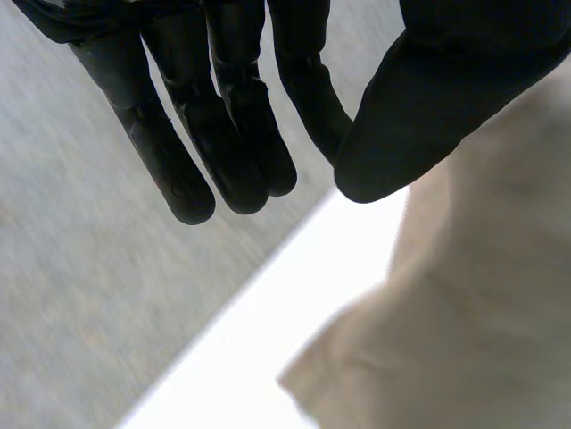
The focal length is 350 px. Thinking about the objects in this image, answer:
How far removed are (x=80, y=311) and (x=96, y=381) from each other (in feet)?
0.43

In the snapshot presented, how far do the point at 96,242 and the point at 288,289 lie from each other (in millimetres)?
355

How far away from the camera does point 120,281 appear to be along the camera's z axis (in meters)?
0.64

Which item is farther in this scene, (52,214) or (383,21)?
(383,21)

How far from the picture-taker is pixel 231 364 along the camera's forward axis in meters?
0.52

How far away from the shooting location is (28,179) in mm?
583

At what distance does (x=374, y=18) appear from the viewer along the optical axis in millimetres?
880

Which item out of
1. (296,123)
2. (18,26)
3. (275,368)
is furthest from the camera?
(296,123)

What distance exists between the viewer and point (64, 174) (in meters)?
0.60

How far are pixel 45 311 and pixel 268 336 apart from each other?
0.40 metres

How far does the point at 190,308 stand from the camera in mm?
694

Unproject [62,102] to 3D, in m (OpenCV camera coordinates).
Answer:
(-0.390, -0.200, 0.602)

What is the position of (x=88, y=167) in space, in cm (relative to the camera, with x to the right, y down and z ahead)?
(-35.2, -8.9, 61.9)

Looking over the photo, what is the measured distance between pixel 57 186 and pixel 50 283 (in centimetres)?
16.8

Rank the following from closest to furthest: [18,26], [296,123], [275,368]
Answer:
[275,368]
[18,26]
[296,123]

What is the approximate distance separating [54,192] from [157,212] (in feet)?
0.56

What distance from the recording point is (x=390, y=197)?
0.57 m

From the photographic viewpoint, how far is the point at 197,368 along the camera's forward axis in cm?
58.2

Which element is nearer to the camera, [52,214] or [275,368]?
[275,368]

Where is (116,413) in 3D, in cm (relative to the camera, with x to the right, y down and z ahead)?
(-31.3, 36.1, 63.9)

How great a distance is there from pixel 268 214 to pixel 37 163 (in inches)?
16.85

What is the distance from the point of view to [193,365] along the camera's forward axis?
0.61 meters
